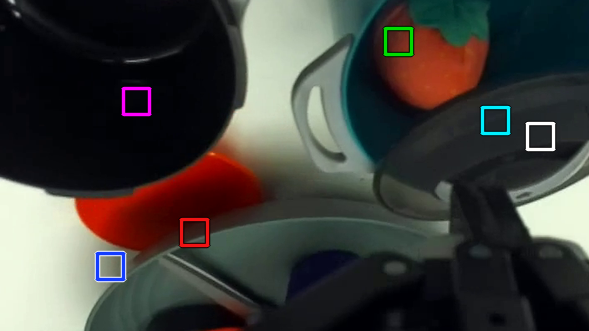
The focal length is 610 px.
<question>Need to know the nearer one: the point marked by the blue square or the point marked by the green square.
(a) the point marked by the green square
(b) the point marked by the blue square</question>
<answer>(a)</answer>
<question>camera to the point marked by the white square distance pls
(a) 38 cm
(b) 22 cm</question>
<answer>(b)</answer>
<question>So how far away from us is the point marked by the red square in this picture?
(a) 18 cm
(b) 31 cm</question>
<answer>(b)</answer>
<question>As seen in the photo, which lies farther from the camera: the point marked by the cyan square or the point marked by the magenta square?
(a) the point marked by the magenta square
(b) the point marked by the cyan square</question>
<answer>(a)</answer>
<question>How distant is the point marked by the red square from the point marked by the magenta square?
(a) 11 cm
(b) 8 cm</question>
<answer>(b)</answer>
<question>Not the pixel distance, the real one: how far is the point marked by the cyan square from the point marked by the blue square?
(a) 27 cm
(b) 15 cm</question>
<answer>(a)</answer>
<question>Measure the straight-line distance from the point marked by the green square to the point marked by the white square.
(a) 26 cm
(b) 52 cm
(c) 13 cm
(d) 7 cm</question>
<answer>(d)</answer>
